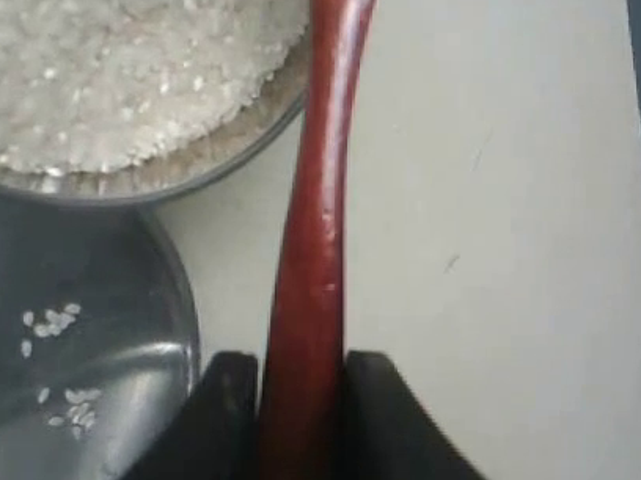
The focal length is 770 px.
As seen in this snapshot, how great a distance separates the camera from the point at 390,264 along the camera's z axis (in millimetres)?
353

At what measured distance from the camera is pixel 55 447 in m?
0.25

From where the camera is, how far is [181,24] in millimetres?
178

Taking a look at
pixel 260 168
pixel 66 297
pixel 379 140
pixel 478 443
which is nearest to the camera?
pixel 66 297

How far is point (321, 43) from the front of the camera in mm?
108

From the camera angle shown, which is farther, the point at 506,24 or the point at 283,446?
the point at 506,24

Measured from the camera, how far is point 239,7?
0.19m

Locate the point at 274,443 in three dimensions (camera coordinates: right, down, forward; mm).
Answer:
(-6, 27, 104)

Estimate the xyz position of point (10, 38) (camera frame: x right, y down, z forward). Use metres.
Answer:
(-0.061, -0.040, 0.151)

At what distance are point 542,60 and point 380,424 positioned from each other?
33.3 centimetres

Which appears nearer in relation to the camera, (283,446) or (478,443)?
(283,446)

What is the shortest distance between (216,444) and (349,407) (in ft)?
0.07

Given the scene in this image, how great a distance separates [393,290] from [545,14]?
157 mm

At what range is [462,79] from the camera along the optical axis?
0.35m

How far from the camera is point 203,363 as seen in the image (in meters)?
0.29

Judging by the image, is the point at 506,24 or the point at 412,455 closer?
the point at 412,455

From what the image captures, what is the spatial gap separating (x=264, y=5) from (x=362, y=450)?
130 millimetres

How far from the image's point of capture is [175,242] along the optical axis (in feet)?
0.87

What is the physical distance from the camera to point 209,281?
28.2 cm

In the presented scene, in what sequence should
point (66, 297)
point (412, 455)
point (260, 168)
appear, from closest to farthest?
point (412, 455)
point (66, 297)
point (260, 168)

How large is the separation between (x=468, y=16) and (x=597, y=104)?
0.14 meters

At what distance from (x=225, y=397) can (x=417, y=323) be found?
0.29 m

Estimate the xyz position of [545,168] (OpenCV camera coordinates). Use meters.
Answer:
(0.122, -0.039, 0.423)
